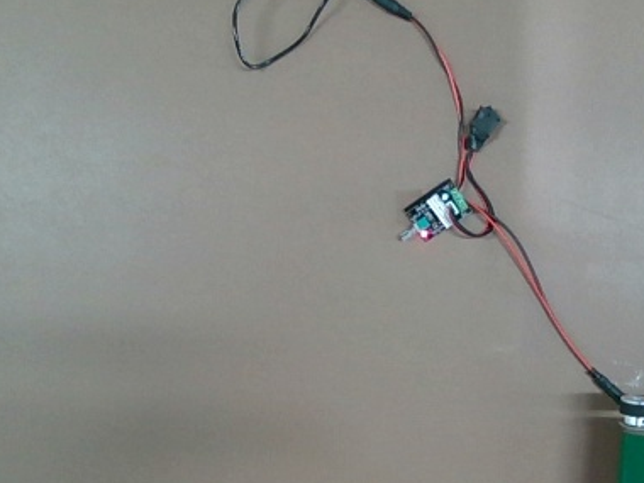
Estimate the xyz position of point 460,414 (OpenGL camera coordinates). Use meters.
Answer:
(0.126, -0.157, -0.579)

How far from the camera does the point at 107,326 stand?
2.012ft

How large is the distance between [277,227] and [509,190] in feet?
0.688

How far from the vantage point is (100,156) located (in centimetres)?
61.5

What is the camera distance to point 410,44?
0.587 meters

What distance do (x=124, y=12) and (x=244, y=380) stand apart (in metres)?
0.340

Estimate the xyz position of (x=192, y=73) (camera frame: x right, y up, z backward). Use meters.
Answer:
(-0.111, 0.146, -0.607)

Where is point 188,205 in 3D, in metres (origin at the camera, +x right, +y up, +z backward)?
(-0.116, 0.030, -0.607)

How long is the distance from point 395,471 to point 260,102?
1.161 feet

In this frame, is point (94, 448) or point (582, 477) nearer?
point (582, 477)

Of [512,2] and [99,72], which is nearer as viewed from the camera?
[512,2]

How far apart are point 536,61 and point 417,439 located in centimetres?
35.5

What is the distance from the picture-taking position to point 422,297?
58.4 cm

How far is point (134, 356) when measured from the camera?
0.611m

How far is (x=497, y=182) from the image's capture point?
0.578 meters

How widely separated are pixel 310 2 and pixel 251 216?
19.3 centimetres

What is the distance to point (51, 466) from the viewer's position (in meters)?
0.617

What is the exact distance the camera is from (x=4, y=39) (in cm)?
62.4

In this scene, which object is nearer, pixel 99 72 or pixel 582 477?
pixel 582 477

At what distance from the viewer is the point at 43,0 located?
62.1 centimetres

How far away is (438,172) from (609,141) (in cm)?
15.6
